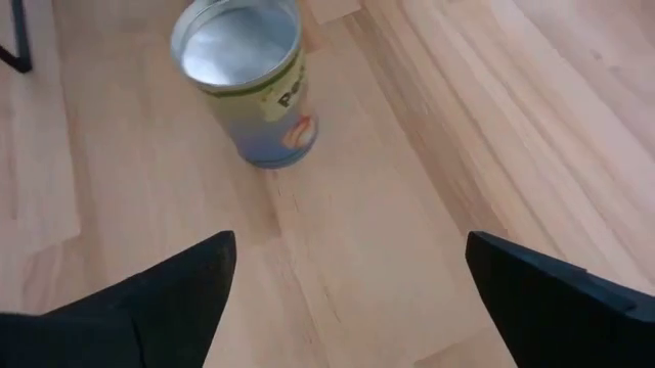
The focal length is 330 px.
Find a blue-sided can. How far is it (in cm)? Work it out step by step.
Location: (237, 36)
Opposite edges: (201, 89), (306, 72)
Apparent size = √((306 − 201)² + (89 − 72)²) = 106 px
True size ≈ 5.6 cm
Distance = focal length × true size ÷ apparent size = 330 × 5.6 ÷ 106 = 17.4 cm
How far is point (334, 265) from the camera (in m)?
0.22
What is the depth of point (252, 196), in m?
0.24
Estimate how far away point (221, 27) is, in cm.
17.6
